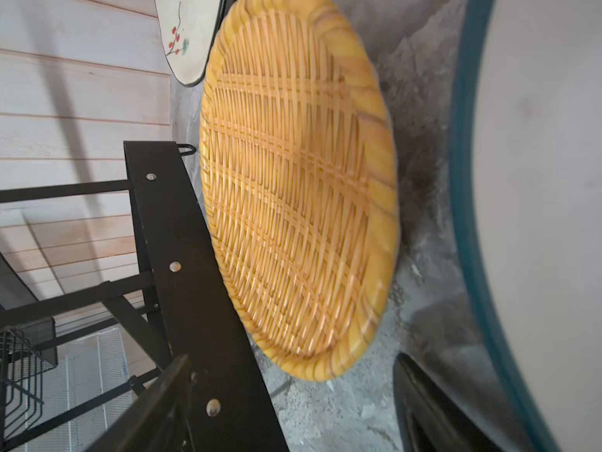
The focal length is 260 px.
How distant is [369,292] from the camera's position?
3.24 inches

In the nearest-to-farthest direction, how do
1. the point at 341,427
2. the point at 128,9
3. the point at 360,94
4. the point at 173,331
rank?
the point at 360,94, the point at 341,427, the point at 173,331, the point at 128,9

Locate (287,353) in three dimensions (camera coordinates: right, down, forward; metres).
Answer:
(-0.008, 0.064, 0.141)

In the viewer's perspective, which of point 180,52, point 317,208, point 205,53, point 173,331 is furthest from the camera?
point 180,52

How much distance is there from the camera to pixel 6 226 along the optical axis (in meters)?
0.42

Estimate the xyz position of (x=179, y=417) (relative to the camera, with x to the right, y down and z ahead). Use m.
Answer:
(-0.034, 0.051, 0.073)

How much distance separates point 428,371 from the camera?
0.322 feet

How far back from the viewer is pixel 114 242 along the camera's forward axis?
0.56 meters

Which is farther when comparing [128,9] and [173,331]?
[128,9]

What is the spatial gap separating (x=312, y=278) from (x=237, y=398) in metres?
0.10

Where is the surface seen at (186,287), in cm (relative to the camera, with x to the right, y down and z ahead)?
(-8.6, 4.3, 19.1)

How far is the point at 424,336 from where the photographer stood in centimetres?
9.7

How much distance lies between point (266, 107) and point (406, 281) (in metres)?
0.10

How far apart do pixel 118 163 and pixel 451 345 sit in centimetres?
51.0

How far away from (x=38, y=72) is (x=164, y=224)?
0.27m

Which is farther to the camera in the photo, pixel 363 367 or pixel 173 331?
pixel 173 331

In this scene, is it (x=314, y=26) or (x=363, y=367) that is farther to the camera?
(x=363, y=367)

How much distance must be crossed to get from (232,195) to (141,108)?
0.30 meters

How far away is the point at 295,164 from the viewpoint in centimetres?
12.6

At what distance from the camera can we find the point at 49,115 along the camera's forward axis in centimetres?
32.9

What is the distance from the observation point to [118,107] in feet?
1.17

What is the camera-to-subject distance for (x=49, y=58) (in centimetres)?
28.5

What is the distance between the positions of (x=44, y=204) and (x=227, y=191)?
448mm
